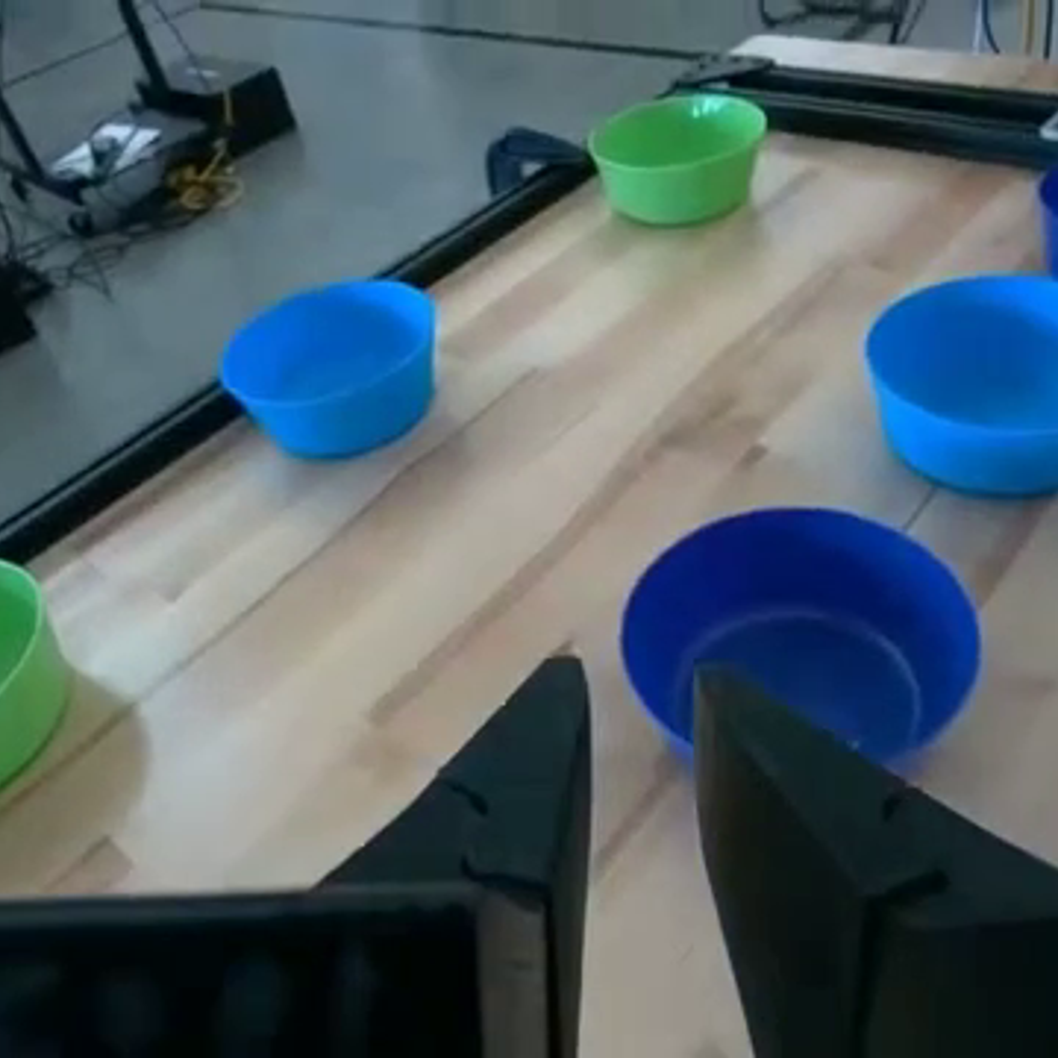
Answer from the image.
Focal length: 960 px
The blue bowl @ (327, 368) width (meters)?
0.119 m
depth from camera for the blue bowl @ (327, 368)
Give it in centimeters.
56.9 cm
